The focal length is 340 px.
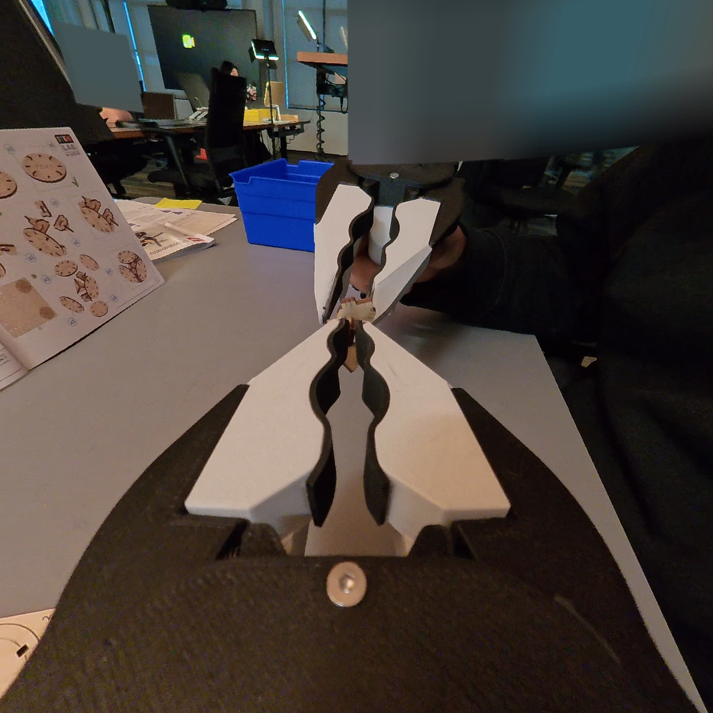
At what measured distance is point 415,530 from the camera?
2.80 inches

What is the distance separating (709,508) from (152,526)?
278mm

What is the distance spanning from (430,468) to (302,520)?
1.18 inches

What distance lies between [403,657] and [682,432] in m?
0.26

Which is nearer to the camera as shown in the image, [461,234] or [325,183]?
[325,183]

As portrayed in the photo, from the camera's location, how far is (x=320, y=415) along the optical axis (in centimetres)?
8.6

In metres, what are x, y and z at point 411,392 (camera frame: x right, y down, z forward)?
(0.015, 0.010, 0.093)

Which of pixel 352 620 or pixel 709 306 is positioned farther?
pixel 709 306

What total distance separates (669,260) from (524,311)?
131mm

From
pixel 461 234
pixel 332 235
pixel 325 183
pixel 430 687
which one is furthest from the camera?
pixel 461 234

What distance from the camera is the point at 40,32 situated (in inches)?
13.17

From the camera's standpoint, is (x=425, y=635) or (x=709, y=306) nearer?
(x=425, y=635)

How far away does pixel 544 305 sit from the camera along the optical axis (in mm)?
362

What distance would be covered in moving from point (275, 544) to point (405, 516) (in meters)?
0.03

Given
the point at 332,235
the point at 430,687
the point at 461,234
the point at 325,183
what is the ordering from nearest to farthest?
the point at 430,687
the point at 332,235
the point at 325,183
the point at 461,234

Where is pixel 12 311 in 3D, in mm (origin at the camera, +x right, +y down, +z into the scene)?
(-277, -37, 269)

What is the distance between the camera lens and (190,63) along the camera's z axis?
4.87 meters

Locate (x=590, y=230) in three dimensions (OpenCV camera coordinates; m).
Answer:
(0.231, -0.126, 0.336)

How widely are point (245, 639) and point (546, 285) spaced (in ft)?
1.30

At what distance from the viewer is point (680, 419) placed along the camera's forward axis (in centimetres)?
21.8

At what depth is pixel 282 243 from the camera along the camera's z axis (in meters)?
0.54

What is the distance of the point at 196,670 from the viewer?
0.04 metres

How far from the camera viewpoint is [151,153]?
251.8cm
